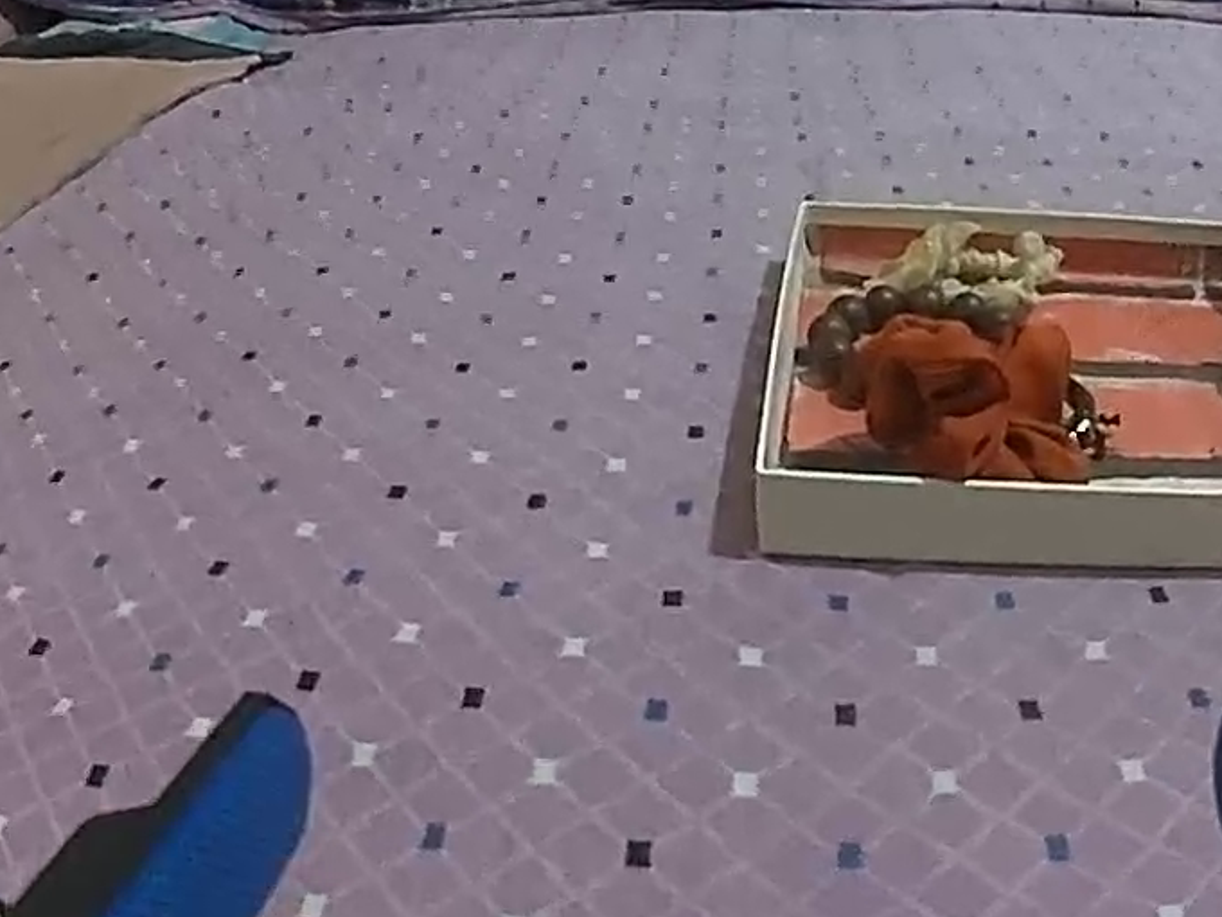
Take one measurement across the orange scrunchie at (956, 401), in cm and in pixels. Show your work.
Physical span ≈ 5.0 cm
Edge pixels: (963, 324), (963, 479)
Span in pixels = 479 - 324 = 155 px
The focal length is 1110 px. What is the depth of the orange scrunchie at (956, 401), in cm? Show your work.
Depth = focal length · physical span / span in pixels = 1110 · 5.0 / 155 = 35.8 cm
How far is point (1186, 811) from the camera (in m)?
0.27
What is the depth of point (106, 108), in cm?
82.0
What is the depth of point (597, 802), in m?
0.28
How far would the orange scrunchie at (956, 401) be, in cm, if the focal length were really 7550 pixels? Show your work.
Depth = focal length · physical span / span in pixels = 7550 · 5.0 / 155 = 243.5 cm
